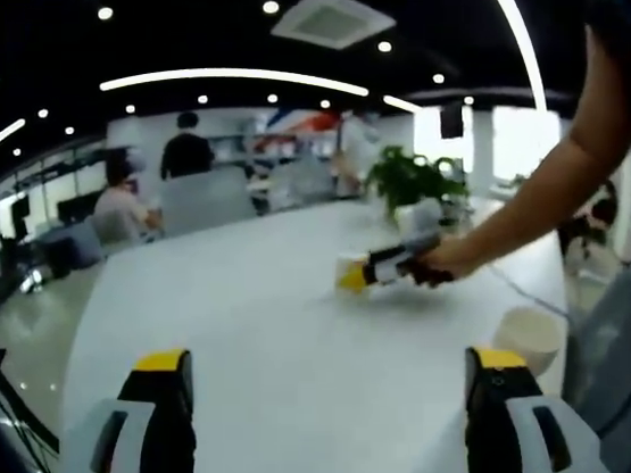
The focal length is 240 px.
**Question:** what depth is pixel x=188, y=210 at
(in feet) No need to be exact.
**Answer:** About 3 ft.

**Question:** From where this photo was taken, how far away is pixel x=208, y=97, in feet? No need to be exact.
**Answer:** About 14 ft.

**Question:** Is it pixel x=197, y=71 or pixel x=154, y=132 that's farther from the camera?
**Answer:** Pixel x=154, y=132.

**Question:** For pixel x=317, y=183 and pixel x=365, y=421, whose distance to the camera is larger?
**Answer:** Pixel x=317, y=183.

